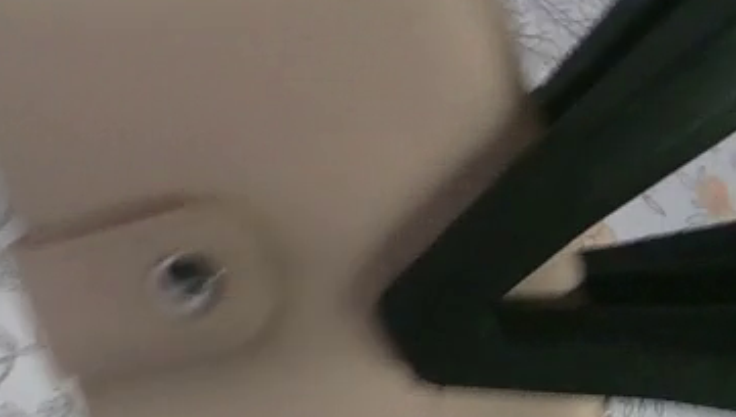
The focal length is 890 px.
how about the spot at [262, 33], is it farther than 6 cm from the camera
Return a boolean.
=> true
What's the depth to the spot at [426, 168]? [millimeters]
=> 119
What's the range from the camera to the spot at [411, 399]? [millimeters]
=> 133
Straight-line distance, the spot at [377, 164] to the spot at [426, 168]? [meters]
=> 0.006
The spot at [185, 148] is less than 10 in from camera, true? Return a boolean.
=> true
